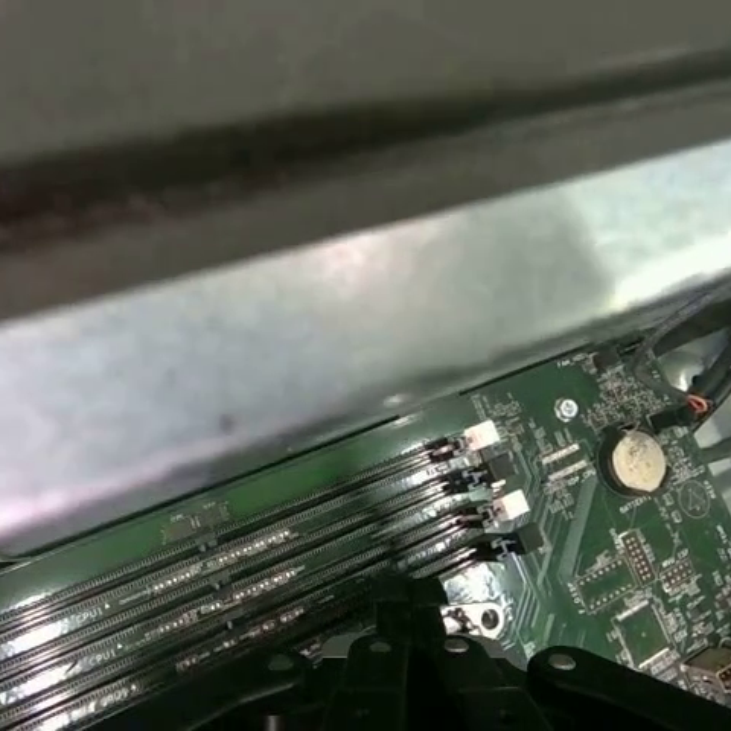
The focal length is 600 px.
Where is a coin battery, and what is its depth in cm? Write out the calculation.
Location: (631, 457)
Endpoints: (597, 460), (667, 460)
Apparent span = 667 - 597 = 70 px
Real span ≈ 2.4 cm
Depth = focal length · real span / apparent span = 600 · 2.4 / 70 = 20.6 cm
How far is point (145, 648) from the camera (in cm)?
15.0
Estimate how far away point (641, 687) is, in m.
0.096
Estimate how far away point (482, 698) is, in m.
0.091
